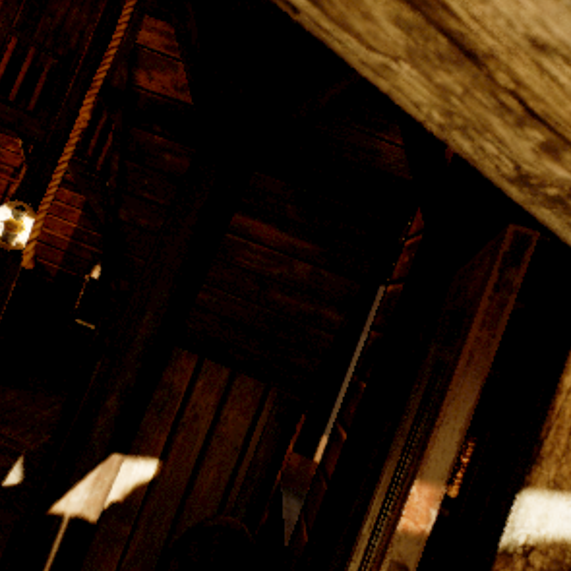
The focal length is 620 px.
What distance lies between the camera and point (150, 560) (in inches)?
127

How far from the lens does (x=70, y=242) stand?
9985 millimetres

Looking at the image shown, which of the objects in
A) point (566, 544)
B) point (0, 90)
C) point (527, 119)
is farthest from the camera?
point (0, 90)

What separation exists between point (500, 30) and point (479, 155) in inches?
8.3

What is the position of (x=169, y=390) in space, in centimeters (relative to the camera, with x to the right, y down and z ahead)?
(-63, 54, 325)

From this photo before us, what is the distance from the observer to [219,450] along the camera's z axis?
10.7 ft

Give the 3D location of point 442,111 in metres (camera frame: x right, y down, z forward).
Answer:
(0.11, -0.13, 0.47)

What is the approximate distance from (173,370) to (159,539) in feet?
2.82

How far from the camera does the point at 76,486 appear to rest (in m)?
1.94

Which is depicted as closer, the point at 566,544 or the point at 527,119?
the point at 527,119

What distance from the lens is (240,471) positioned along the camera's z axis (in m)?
3.25

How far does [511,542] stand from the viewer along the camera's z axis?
765 mm

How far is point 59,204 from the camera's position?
32.8 feet

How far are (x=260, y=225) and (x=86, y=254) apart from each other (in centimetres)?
809

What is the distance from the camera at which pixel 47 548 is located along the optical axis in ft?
6.34

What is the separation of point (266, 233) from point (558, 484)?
6.39 ft

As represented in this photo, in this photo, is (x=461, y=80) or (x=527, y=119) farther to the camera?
(x=527, y=119)

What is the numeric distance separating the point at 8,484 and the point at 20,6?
345 inches

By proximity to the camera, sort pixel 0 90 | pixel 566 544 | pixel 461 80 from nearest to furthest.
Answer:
pixel 461 80, pixel 566 544, pixel 0 90

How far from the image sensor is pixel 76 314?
8177mm

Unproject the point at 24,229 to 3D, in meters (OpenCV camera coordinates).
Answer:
(-2.31, -0.50, 5.14)

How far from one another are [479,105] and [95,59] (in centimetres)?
550
